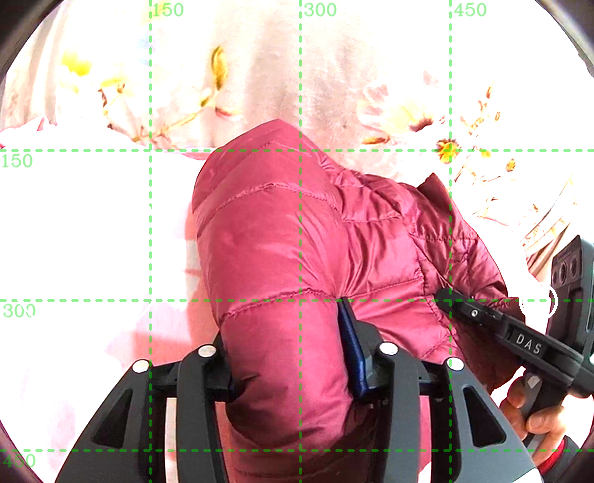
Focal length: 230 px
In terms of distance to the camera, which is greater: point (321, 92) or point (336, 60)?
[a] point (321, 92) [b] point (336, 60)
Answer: [a] point (321, 92)
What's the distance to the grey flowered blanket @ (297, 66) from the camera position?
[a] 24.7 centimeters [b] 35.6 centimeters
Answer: [a] 24.7 centimeters
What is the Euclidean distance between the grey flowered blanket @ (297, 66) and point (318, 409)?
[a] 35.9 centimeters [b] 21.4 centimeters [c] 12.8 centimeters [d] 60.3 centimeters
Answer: [a] 35.9 centimeters
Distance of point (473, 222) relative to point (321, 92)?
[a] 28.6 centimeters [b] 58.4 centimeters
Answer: [b] 58.4 centimeters
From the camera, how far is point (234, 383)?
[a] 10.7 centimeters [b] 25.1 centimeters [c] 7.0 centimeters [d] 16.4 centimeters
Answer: [c] 7.0 centimeters
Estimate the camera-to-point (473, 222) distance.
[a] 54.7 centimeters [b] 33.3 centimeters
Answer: [a] 54.7 centimeters
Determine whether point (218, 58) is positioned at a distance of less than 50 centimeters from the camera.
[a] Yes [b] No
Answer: [a] Yes
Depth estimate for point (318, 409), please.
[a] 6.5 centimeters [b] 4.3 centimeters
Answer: [a] 6.5 centimeters
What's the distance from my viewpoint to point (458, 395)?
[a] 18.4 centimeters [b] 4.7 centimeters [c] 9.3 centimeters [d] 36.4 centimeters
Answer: [b] 4.7 centimeters
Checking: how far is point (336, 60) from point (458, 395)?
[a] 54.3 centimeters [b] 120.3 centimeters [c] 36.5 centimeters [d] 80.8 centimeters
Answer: [c] 36.5 centimeters
